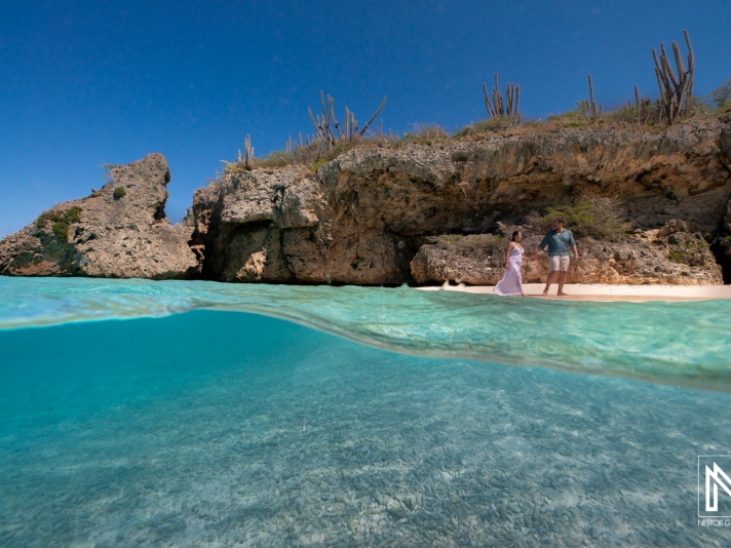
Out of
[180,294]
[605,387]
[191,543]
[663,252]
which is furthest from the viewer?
[663,252]

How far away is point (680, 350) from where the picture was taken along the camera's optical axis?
3561 mm

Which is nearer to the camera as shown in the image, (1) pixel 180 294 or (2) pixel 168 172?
(1) pixel 180 294

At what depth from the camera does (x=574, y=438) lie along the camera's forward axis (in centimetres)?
218

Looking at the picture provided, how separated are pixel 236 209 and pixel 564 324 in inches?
445

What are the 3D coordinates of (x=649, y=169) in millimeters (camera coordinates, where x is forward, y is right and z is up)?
(10705, 8832, 3246)

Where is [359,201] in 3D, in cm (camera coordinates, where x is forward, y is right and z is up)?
(1221, -19, 255)

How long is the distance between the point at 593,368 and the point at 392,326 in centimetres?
241

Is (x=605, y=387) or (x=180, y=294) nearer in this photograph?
(x=605, y=387)

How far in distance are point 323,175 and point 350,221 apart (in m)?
1.82

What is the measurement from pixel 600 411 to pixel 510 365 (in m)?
1.24

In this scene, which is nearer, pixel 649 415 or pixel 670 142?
pixel 649 415

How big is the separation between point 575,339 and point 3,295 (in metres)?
8.46

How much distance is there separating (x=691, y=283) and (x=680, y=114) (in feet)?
20.4

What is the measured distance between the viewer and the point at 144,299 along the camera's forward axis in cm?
626

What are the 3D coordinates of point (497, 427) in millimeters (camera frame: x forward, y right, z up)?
(2386, 910, -1057)

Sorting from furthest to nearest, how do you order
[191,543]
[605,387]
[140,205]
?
[140,205], [605,387], [191,543]

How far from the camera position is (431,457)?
2.04m

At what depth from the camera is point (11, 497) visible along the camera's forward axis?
188 centimetres

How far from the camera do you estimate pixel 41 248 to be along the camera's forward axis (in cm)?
1126

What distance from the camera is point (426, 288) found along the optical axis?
34.8 feet

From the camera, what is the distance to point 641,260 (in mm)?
9688

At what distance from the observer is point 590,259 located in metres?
9.88
